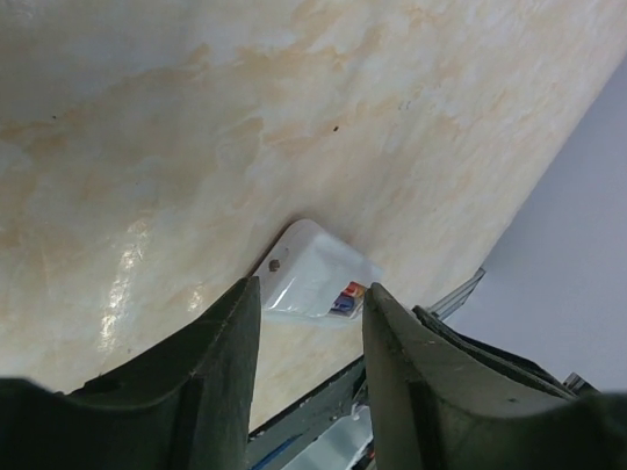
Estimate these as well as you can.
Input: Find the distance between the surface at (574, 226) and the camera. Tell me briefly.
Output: Estimated at 780 millimetres.
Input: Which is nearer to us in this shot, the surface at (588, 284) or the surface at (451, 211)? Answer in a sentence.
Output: The nearer one is the surface at (451, 211).
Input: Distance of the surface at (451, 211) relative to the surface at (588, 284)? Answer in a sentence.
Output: I'd say 477 millimetres.
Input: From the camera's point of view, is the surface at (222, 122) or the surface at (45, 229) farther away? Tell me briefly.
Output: Farther: the surface at (222, 122)
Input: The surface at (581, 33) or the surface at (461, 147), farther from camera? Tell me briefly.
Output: The surface at (581, 33), I'd say.
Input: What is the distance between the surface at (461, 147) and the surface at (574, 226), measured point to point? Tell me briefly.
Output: ~532 millimetres
